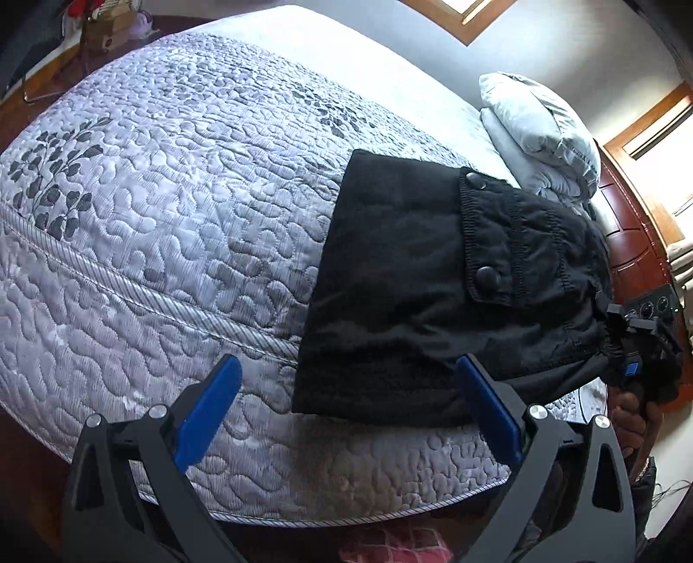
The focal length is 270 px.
**Question:** Is there a bed in this image? Answer yes or no.
**Answer:** Yes

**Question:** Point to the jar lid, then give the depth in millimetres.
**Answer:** I don't see a jar lid.

